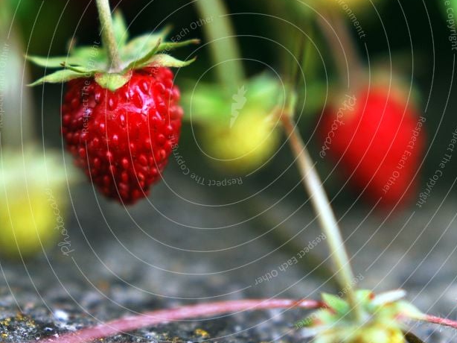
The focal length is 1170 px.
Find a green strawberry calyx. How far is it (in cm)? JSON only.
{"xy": [100, 60], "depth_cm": 11.9}
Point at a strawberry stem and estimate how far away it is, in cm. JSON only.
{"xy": [323, 215], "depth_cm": 12.6}
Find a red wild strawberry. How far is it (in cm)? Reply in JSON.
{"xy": [120, 110], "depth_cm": 12.0}
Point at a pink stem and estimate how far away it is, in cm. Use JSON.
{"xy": [175, 316], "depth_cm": 13.4}
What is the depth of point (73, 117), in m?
0.12
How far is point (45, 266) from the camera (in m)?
0.17
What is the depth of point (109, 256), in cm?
17.2
